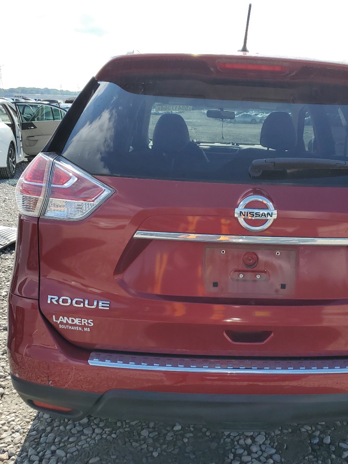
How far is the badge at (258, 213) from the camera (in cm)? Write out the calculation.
Edge pixels: (234, 213), (277, 213)
Actual span ≈ 13.1 cm
Apparent span = 277 - 234 = 43 px
Focal length ≈ 460 px
Depth = focal length · actual span / apparent span = 460 · 13.1 / 43 = 140.1 cm
